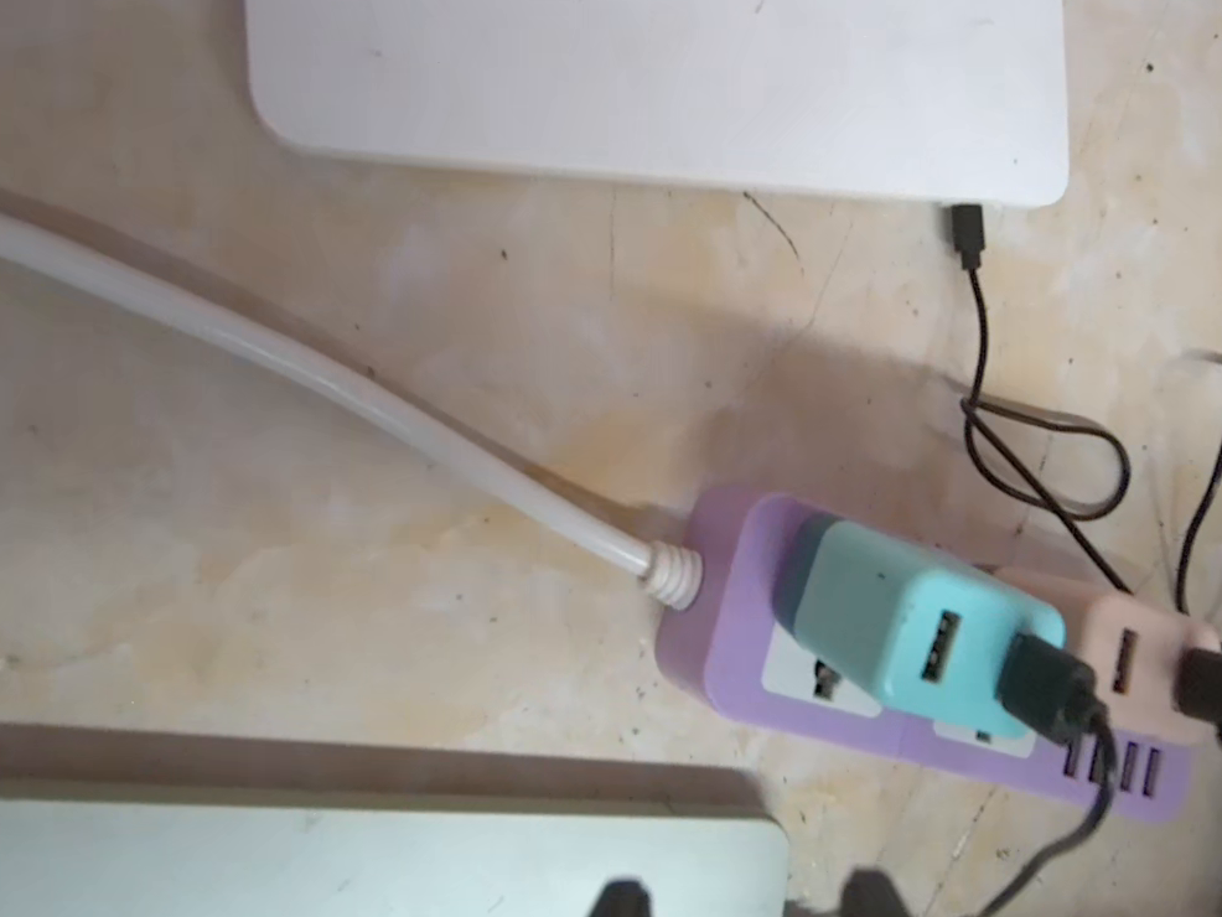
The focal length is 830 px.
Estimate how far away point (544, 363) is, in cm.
19.5
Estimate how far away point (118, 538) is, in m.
0.161
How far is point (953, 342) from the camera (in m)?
0.244
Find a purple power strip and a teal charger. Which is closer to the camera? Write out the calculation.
Purple power strip: pixel (740, 529), depth: about 18.4 cm
Teal charger: pixel (914, 622), depth: about 14.7 cm
Comparison: 14.7 < 18.4
Closer: teal charger
